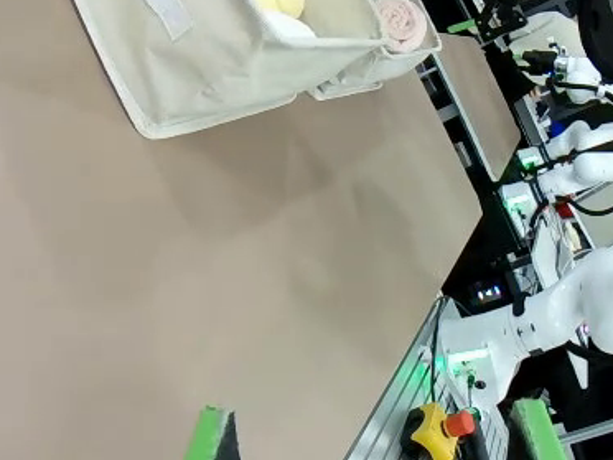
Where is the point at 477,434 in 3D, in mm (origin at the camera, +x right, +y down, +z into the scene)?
(298, 361, 983)

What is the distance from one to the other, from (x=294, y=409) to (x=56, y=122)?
28.2cm

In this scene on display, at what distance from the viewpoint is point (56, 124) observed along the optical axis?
1.238 feet

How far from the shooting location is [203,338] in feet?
1.371

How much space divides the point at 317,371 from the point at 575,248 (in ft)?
8.845

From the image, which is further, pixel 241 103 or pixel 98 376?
pixel 241 103

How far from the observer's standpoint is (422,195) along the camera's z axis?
3.067ft

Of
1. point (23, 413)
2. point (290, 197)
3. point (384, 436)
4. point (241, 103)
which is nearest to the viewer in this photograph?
point (23, 413)

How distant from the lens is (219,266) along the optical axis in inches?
18.28

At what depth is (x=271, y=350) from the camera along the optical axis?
18.58 inches

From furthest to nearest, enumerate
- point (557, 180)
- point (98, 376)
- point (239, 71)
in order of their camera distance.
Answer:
point (557, 180), point (239, 71), point (98, 376)

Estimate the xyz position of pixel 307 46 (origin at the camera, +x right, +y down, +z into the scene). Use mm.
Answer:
(-1, -134, 425)

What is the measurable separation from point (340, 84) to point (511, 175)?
177.1 cm

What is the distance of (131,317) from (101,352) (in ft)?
0.120

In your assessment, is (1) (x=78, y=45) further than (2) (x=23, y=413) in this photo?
Yes

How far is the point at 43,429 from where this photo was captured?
0.285m

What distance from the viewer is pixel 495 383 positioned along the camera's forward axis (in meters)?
1.089

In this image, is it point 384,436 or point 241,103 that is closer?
point 241,103

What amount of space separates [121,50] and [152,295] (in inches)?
7.44

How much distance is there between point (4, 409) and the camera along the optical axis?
0.272 m

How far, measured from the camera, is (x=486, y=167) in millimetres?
2020

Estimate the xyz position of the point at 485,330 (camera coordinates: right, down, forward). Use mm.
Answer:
(340, 191, 1093)

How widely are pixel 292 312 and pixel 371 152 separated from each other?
14.44 inches
